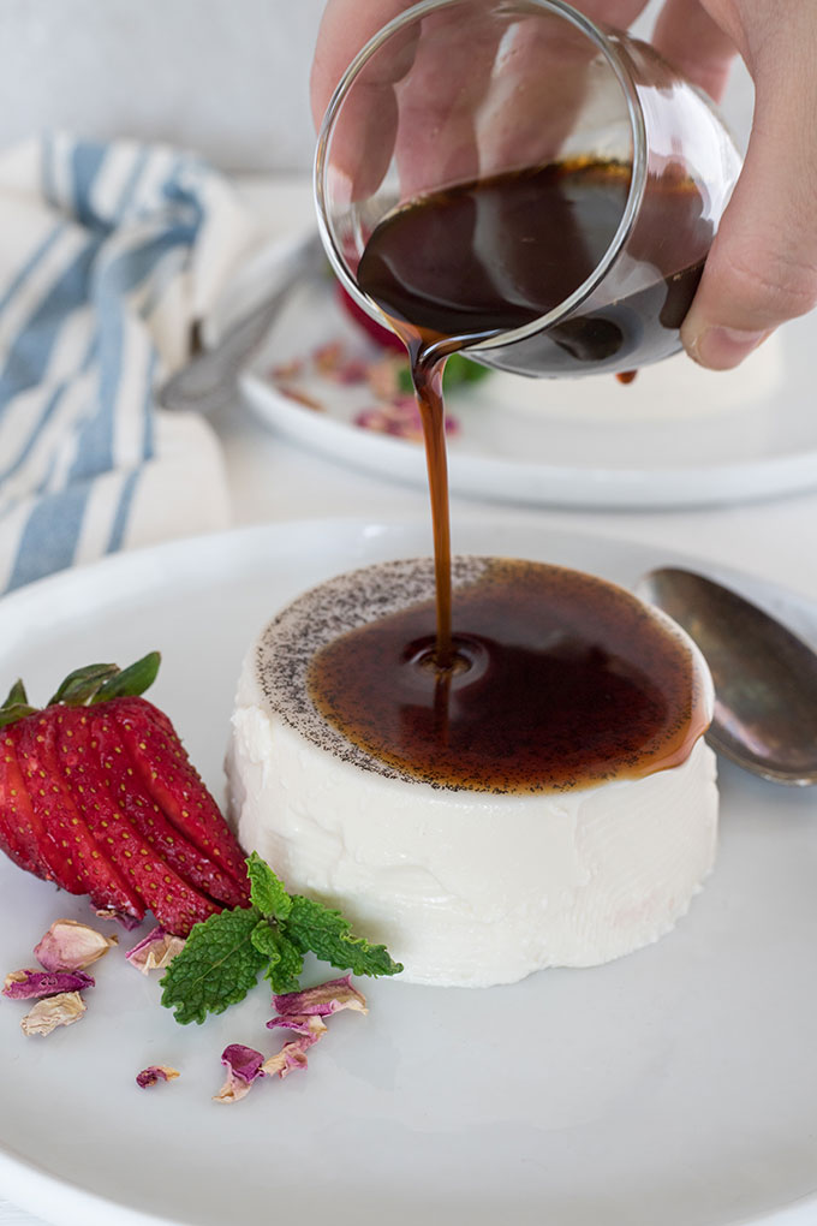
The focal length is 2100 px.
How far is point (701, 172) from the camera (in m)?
0.309
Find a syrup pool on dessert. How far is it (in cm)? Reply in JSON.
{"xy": [518, 684], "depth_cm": 32.8}
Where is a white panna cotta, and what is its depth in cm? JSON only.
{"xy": [496, 826], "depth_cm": 30.6}
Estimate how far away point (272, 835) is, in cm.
32.2
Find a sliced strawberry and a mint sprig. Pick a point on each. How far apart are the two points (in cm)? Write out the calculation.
Sliced strawberry: pixel (129, 838), depth ≈ 30.8 cm
Mint sprig: pixel (263, 947), depth ≈ 29.9 cm
Offset in the image plane ≈ 2.5 cm
Depth offset = 30.8 - 29.9 = 0.9 cm
Total distance = sqrt(offset in the image plane^2 + depth offset^2) = sqrt(2.5^2 + 0.9^2) = 2.7 cm
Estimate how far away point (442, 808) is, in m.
0.306
